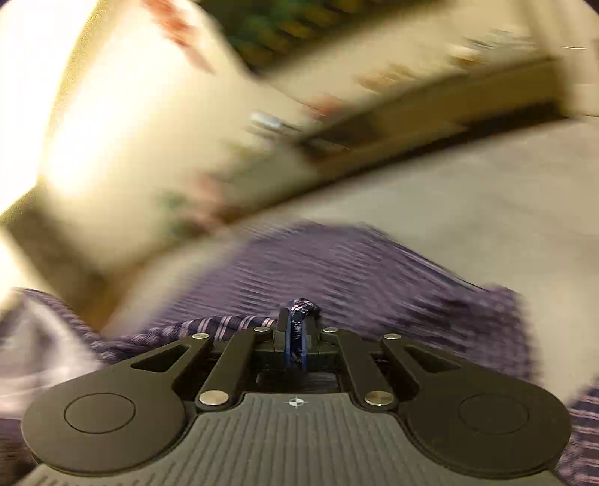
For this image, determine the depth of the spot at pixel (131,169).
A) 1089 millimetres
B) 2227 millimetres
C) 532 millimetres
B) 2227 millimetres
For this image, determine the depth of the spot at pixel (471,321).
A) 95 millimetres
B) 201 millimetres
B) 201 millimetres
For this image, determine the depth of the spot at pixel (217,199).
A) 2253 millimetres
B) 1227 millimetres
A) 2253 millimetres
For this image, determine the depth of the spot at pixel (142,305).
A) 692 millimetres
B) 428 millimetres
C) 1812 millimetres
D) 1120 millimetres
A) 692 millimetres
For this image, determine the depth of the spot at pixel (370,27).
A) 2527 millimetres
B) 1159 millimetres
B) 1159 millimetres
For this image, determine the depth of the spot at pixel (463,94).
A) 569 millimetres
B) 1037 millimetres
B) 1037 millimetres
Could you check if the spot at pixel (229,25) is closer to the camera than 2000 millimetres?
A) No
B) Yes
B) Yes
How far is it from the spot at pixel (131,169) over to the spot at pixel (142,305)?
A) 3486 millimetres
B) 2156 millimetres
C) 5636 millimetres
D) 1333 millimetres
B) 2156 millimetres
